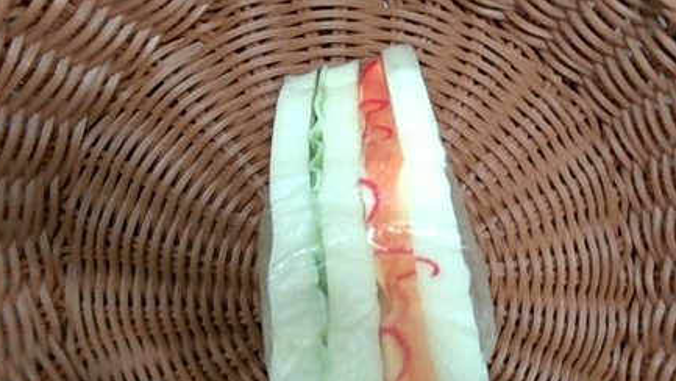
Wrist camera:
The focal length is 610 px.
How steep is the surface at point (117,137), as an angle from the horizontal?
About 12°.

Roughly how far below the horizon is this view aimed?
About 87°.

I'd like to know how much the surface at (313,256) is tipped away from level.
About 46°.

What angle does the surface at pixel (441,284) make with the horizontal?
About 40°.

